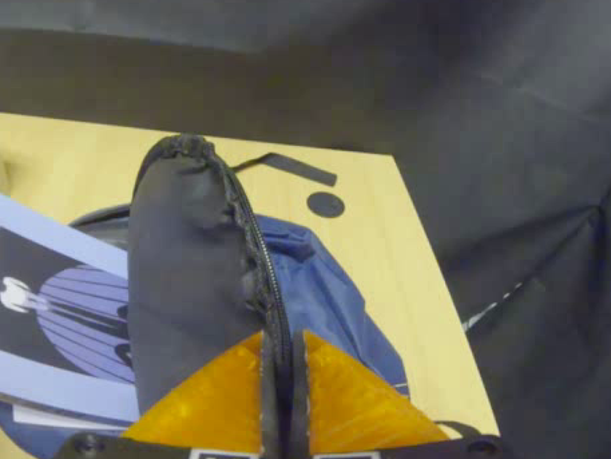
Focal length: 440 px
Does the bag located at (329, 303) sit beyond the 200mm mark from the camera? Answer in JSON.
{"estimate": true}

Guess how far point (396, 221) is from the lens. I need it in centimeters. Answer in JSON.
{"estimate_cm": 64.3}

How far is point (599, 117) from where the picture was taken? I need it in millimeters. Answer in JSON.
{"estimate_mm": 616}

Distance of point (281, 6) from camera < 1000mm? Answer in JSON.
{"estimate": true}

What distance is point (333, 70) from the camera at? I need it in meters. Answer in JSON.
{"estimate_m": 0.596}

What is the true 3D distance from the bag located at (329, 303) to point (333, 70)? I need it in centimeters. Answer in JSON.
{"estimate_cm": 37.6}

